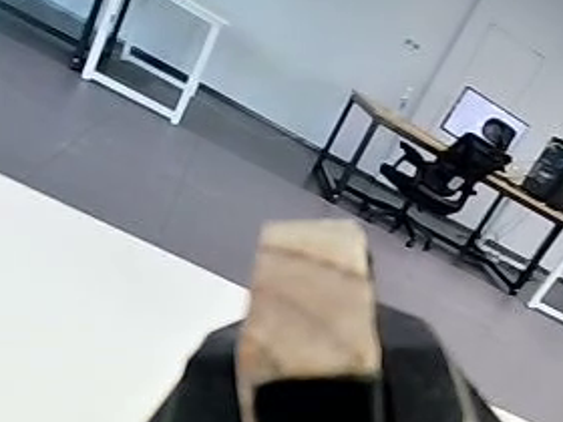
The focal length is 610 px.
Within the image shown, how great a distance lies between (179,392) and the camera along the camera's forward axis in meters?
0.068

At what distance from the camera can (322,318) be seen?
0.214 ft

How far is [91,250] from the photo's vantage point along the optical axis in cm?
44.8

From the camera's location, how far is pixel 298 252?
78mm

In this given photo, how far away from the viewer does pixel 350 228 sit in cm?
8.5
